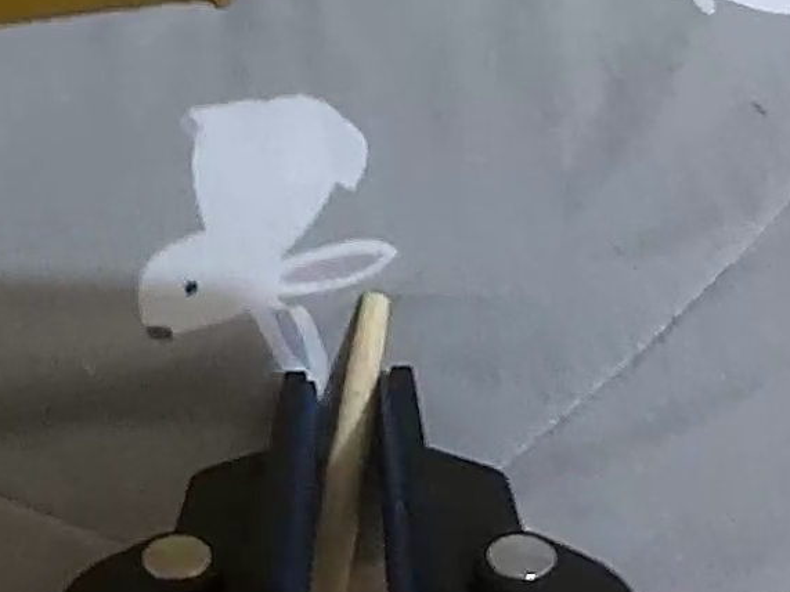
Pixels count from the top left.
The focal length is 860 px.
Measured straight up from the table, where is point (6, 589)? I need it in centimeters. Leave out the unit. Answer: 0
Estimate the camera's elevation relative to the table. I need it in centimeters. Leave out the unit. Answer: 13
